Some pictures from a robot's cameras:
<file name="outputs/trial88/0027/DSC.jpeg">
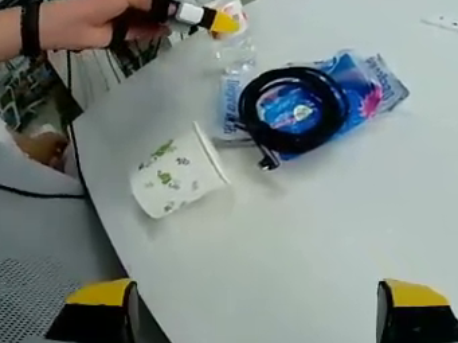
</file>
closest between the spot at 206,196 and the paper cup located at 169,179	The paper cup located at 169,179
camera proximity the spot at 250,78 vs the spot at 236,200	The spot at 236,200
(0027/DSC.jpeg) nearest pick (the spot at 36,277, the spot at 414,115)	The spot at 36,277
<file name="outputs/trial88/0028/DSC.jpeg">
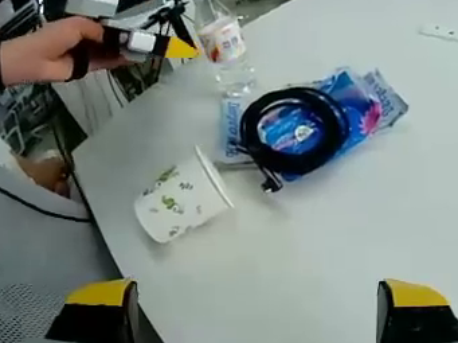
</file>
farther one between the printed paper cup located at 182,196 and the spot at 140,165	The spot at 140,165
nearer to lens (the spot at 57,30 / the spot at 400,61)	The spot at 57,30
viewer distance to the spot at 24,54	23 cm
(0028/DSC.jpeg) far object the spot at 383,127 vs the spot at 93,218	The spot at 93,218
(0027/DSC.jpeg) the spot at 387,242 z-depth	18 cm
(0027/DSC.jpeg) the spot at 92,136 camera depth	45 cm
